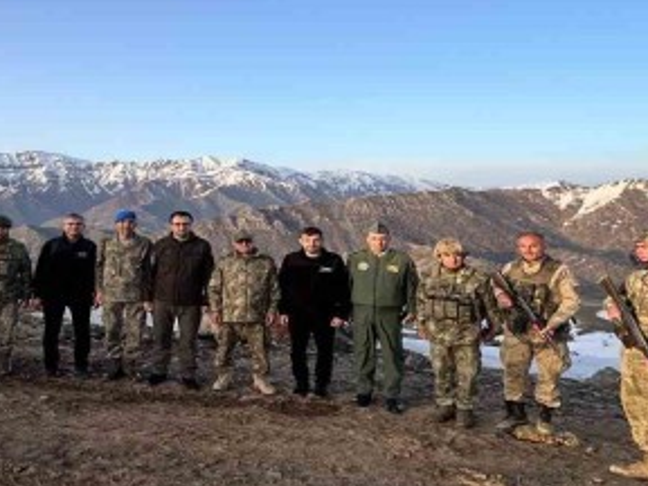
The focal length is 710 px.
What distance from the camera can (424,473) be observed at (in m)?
7.75

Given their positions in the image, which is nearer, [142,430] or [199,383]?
[142,430]

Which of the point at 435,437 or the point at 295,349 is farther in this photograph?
the point at 295,349

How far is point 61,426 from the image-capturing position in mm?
8030

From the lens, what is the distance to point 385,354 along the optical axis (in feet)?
34.4

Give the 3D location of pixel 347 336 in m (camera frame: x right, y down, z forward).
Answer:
(0.41, 2.59, 20.77)

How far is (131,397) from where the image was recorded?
9.84 metres

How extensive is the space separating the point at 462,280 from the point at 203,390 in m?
4.11

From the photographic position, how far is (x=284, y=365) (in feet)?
48.3

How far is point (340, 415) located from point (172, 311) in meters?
2.92

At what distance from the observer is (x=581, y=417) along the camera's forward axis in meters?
12.0

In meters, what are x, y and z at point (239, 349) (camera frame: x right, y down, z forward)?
(-2.11, 2.51, 16.80)

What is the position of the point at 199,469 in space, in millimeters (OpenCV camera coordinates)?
(-1295, 2240, 7129)

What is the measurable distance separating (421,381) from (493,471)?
7143mm

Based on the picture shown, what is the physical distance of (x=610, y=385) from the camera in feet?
59.3

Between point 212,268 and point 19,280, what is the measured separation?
3.00 m

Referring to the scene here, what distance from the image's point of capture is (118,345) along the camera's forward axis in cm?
1092

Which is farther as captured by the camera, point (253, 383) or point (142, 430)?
point (253, 383)

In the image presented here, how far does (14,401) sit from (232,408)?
292 centimetres

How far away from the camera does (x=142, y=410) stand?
9147 millimetres

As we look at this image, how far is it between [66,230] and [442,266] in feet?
18.3
